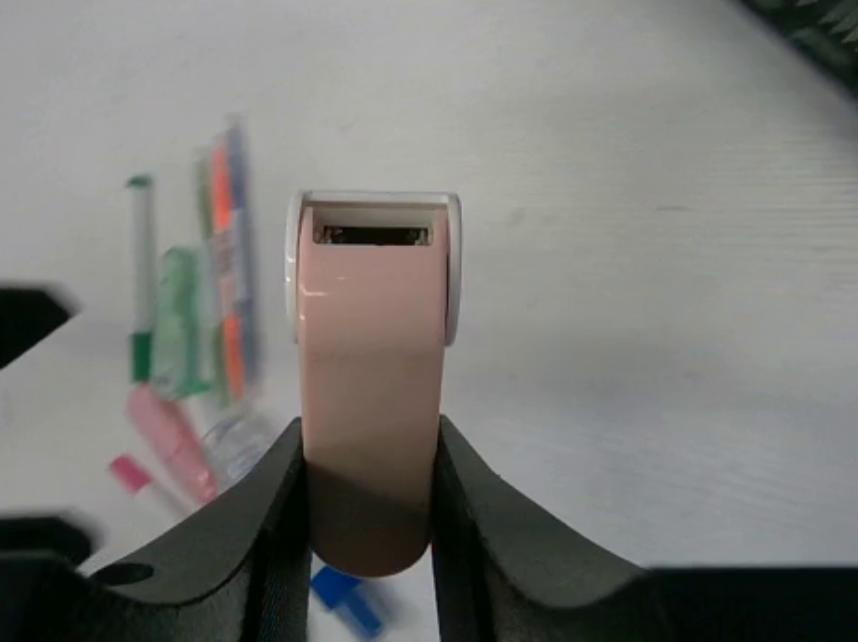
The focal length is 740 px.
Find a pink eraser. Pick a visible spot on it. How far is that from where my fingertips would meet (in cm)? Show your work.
Where the fingertips would meet: at (372, 414), depth ≈ 14.9 cm
Pink eraser: at (369, 373), depth ≈ 10.9 cm
Forward = object depth - fingertip depth = 10.9 - 14.9 = -4.0 cm
Right of the fingertips ≈ 0.0 cm
Down from the fingertips ≈ -1.1 cm
Straight-line distance = √(forward² + right² + down²) = √((-4.0)² + 0.0² + (-1.1)²) = 4.1 cm
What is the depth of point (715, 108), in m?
0.266
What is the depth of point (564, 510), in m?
0.300
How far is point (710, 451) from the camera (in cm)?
27.0
